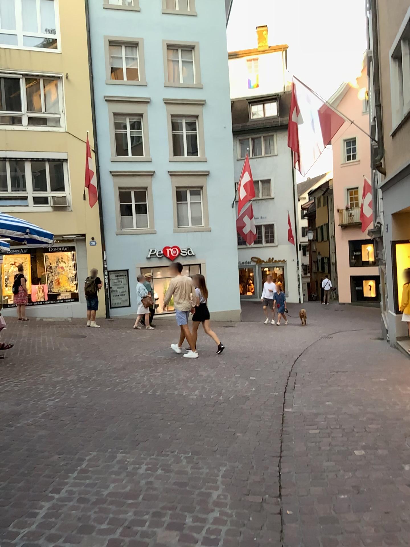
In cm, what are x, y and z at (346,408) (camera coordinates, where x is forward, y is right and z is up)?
(462, 144, -143)

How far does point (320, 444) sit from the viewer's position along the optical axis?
369 cm

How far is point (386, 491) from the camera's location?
112 inches

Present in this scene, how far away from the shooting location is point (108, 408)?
182 inches

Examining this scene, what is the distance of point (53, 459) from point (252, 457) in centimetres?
149

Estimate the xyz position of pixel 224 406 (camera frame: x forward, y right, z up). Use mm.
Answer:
(4809, 214, -1466)

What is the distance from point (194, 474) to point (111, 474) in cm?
58

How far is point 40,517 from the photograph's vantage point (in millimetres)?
2590

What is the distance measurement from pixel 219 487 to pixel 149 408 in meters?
1.81

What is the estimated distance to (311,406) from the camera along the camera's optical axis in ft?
15.6

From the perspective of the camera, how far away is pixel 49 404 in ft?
15.5

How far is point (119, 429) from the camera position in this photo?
4.03 metres

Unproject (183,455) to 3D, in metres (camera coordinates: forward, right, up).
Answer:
(3.50, -0.16, -1.44)

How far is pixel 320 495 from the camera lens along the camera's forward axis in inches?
112

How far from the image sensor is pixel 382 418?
13.9ft
